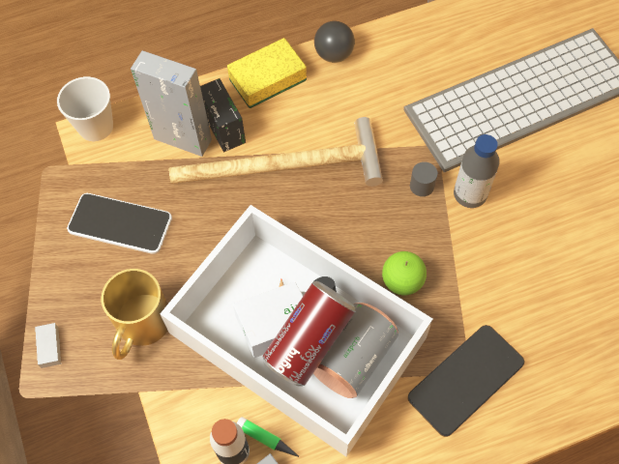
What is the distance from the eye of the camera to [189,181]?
127.0 cm

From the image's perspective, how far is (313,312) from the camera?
1029mm

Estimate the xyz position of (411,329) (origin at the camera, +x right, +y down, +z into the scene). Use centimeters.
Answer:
(14.0, 13.4, 114.5)

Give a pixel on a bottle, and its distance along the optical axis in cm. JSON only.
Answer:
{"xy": [477, 172], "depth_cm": 116.5}

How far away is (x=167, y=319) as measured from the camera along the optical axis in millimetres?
1100

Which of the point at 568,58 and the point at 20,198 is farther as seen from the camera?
the point at 20,198

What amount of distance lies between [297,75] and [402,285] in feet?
1.324

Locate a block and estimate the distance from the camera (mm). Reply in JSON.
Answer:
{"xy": [47, 345], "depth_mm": 1147}

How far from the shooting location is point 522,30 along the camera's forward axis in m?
1.403

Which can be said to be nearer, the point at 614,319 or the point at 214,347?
the point at 214,347

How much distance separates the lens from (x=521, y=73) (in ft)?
4.410

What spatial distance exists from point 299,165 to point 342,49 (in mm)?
211

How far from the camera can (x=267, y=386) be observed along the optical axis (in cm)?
105.7

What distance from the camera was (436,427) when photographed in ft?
3.601

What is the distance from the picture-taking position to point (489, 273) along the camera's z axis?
47.42 inches

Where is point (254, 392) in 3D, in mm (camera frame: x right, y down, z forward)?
(-74, 219, 1130)

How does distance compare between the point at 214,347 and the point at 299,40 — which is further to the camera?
the point at 299,40

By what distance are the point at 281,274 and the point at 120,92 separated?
49.97 inches

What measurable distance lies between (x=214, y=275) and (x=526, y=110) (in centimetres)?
55.6
